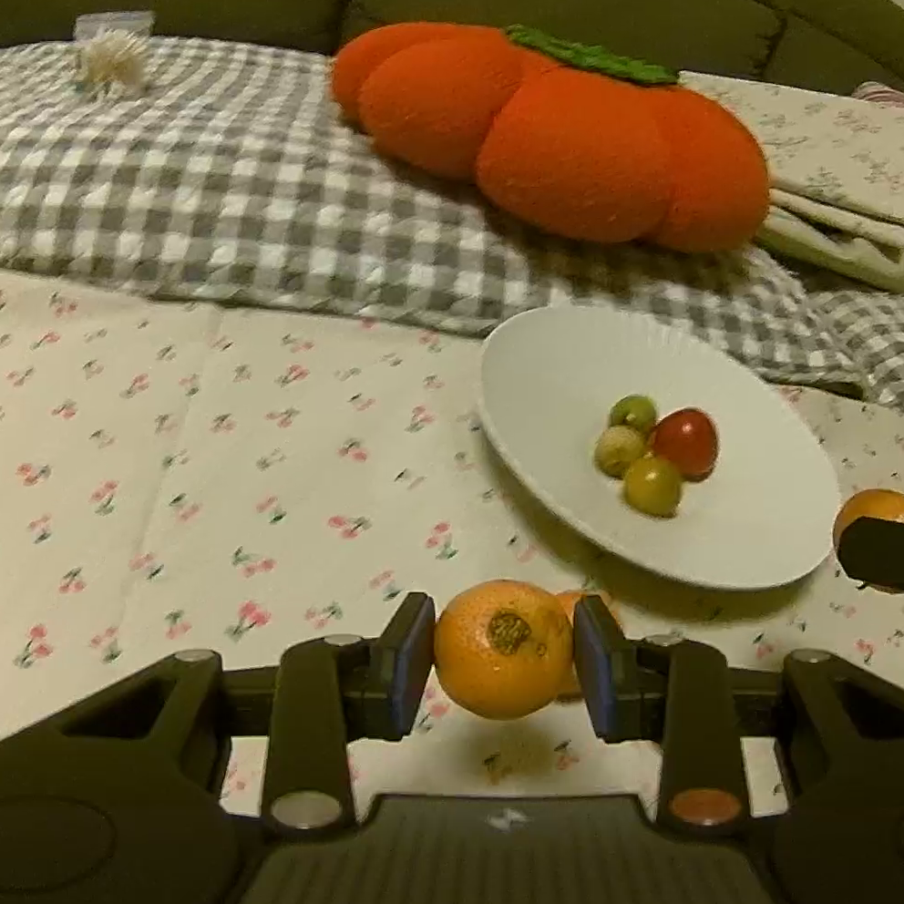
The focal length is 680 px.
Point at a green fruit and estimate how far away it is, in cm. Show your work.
Pixel: (652, 481)
Edge pixels: (624, 476), (681, 495)
Apparent span = √((681 − 624)² + (495 − 476)²) = 60 px
Physical span ≈ 3.1 cm
Depth = focal length × physical span / apparent span = 680 × 3.1 / 60 = 35.1 cm
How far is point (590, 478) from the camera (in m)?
0.34
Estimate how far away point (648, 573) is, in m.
0.31
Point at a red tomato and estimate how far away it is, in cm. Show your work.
Pixel: (683, 436)
Edge pixels: (661, 419), (715, 461)
Apparent span = √((715 − 661)² + (461 − 419)²) = 68 px
Physical span ≈ 3.8 cm
Depth = focal length × physical span / apparent span = 680 × 3.8 / 68 = 38.0 cm
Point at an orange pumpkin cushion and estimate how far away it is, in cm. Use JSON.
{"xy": [587, 156], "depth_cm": 38.6}
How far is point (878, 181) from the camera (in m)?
0.59
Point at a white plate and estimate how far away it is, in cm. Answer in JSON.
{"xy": [754, 527], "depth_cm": 33.7}
